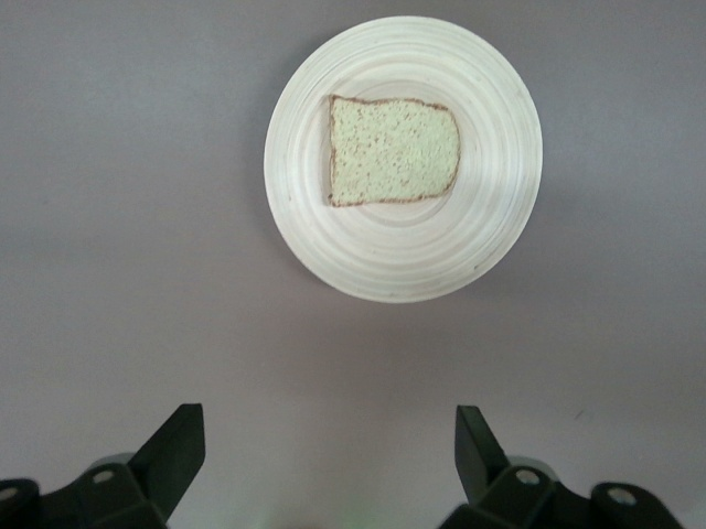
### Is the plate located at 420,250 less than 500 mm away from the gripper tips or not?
Yes

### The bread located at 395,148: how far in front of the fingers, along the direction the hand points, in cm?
31.6

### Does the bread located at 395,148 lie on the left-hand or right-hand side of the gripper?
right

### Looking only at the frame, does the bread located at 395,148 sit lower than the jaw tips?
No

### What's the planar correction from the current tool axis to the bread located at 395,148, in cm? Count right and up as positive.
(5.2, 16.7)

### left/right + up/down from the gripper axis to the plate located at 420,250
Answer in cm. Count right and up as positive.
(8.6, 5.4)

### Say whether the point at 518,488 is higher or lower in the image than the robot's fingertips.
Lower

